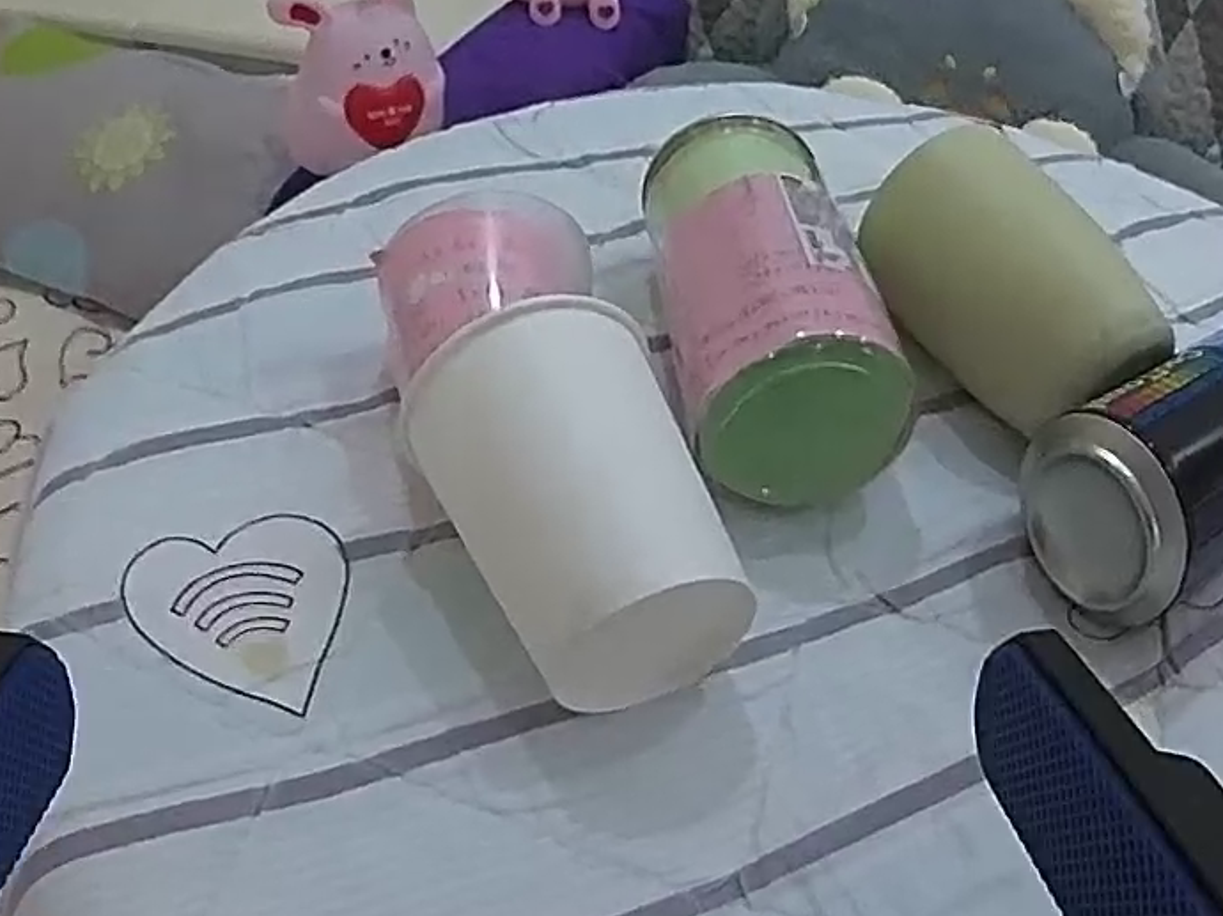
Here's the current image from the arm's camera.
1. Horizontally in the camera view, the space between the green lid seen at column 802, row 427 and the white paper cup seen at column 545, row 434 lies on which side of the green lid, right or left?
Left
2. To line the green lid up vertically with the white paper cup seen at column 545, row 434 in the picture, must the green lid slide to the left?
Yes
